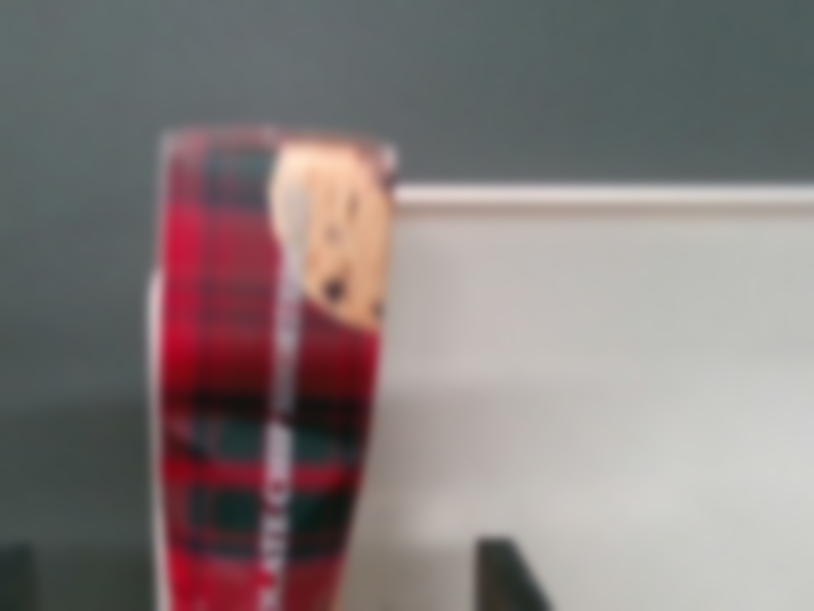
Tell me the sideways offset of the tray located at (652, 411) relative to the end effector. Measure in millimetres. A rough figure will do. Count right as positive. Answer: 104
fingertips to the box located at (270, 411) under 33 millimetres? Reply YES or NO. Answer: NO
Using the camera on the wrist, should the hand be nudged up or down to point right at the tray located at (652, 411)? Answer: up
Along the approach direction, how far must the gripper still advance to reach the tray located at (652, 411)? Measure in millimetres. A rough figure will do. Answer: 37
